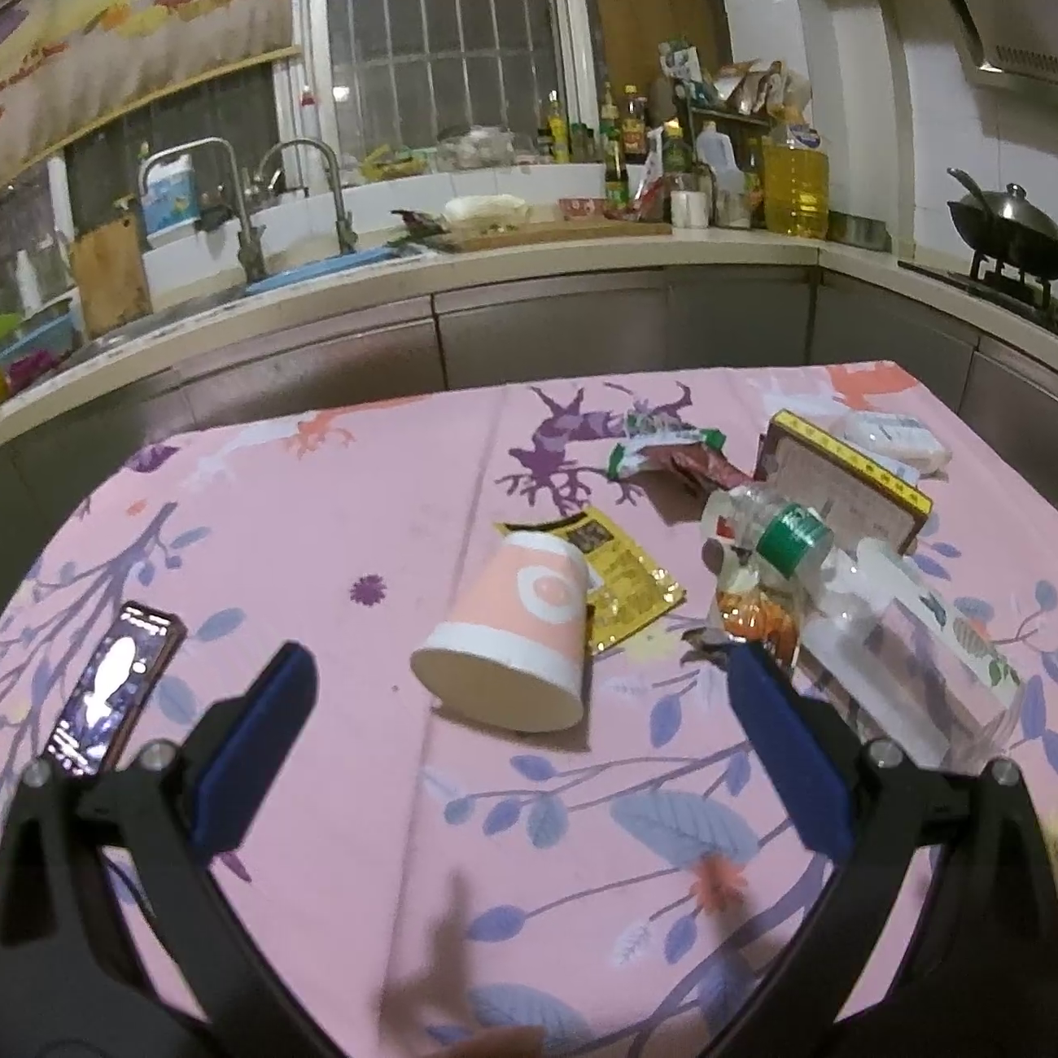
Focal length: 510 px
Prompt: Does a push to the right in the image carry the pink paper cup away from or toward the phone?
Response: away from

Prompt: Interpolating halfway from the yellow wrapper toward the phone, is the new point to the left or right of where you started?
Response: left

